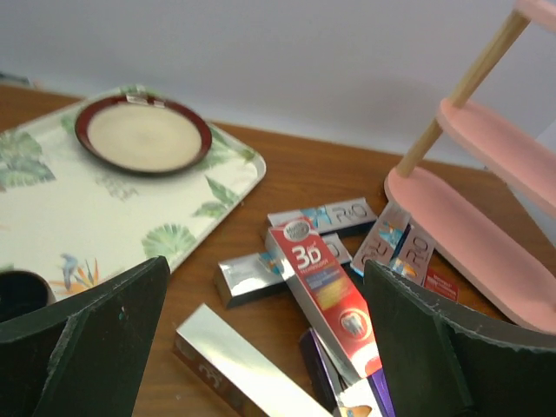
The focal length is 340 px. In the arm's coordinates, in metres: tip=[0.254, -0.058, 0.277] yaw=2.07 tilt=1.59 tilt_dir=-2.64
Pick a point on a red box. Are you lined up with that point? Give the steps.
Red box: at (333, 304)
Spot straight below the gripper: (194, 411)
Error right in the picture ~ 0.125 m
Error up in the picture ~ 0.096 m
Picture right, in the arm's axes = (cos(yaw), sin(yaw)) = (cos(2.07), sin(2.07)) = (-0.479, 0.878)
Picture up, in the arm's axes = (-sin(yaw), cos(yaw)) = (-0.878, -0.479)
Move = error right * picture right + error up * picture up = 0.125 * (-0.479, 0.878) + 0.096 * (-0.878, -0.479) = (-0.144, 0.064) m
New position = tip + move = (0.254, -0.058) + (-0.144, 0.064) = (0.110, 0.006) m
Length of the move = sqrt((-0.144)**2 + 0.064**2) = 0.158 m
Lined up (within 0.02 m)? 0.158 >= 0.02, so no
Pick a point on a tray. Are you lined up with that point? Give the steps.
Tray: at (82, 221)
Spot straight below the gripper: (194, 411)
Error right in the picture ~ -0.175 m
Error up in the picture ~ 0.199 m
Picture right, in the arm's axes = (cos(yaw), sin(yaw)) = (cos(2.07), sin(2.07)) = (-0.479, 0.878)
Picture up, in the arm's axes = (-sin(yaw), cos(yaw)) = (-0.878, -0.479)
Move = error right * picture right + error up * picture up = -0.175 * (-0.479, 0.878) + 0.199 * (-0.878, -0.479) = (-0.091, -0.249) m
New position = tip + move = (0.254, -0.058) + (-0.091, -0.249) = (0.163, -0.307) m
Length of the move = sqrt((-0.091)**2 + (-0.249)**2) = 0.265 m
Lined up (within 0.02 m)? 0.265 >= 0.02, so no
